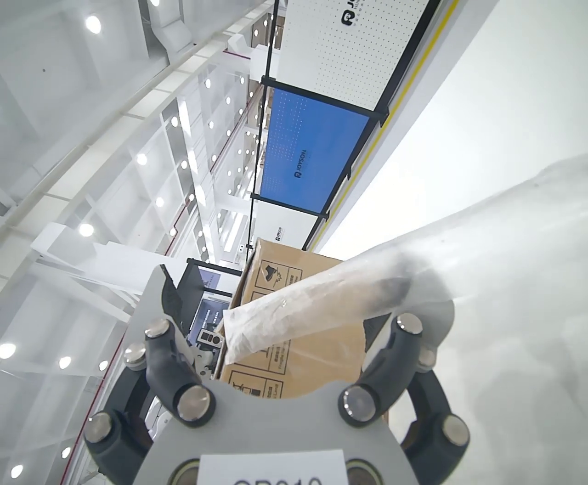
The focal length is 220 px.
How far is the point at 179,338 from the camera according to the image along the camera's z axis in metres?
0.08

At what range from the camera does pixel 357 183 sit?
94.52 inches

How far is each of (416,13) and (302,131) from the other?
129.2 centimetres

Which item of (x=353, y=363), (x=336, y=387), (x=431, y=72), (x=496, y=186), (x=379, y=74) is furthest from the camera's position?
(x=379, y=74)

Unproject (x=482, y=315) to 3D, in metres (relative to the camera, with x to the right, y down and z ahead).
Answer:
(0.126, 0.048, 0.137)

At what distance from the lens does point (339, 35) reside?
5.359 feet

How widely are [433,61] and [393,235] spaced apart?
1890 mm

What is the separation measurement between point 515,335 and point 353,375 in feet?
0.43

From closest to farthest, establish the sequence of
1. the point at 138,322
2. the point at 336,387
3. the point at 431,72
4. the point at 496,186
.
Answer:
the point at 336,387
the point at 138,322
the point at 496,186
the point at 431,72

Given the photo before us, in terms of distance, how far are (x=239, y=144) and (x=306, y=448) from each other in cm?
651.5

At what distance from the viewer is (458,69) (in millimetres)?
206

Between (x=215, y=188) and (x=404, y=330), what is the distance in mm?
6077

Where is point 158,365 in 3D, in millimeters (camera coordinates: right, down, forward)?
(-39, 38, 66)

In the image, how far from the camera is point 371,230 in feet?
1.11

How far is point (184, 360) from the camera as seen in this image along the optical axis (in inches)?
2.88

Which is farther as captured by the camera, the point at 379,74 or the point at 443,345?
the point at 379,74

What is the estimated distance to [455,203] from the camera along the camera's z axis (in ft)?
0.59

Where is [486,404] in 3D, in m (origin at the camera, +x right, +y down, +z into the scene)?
(0.117, 0.096, 0.119)

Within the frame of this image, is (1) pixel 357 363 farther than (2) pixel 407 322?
Yes

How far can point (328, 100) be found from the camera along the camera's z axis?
205.6 centimetres

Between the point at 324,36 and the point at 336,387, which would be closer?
the point at 336,387

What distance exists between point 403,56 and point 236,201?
15.172ft

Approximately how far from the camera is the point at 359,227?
1.279ft
